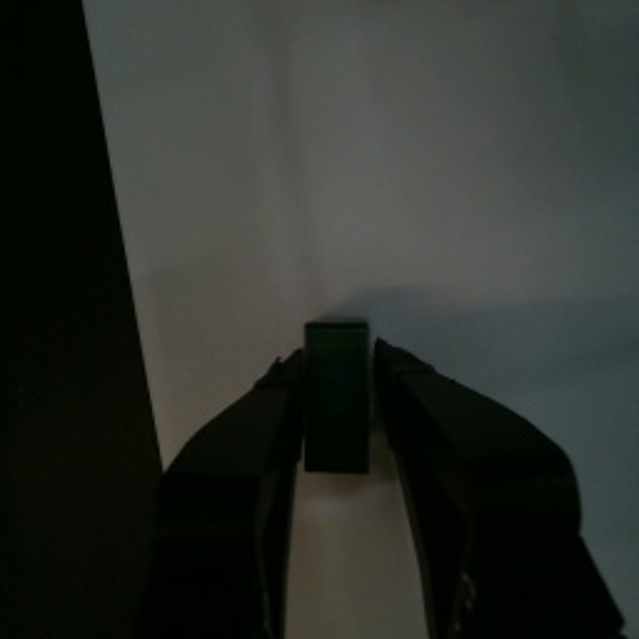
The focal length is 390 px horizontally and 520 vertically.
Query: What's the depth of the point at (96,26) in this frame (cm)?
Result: approx. 16.7 cm
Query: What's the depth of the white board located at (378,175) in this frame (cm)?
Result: approx. 15.4 cm
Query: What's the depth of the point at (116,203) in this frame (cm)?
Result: approx. 16.7 cm
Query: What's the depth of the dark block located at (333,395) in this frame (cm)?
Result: approx. 12.2 cm
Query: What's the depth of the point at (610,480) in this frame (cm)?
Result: approx. 14.5 cm
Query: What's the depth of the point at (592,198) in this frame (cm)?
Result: approx. 14.5 cm
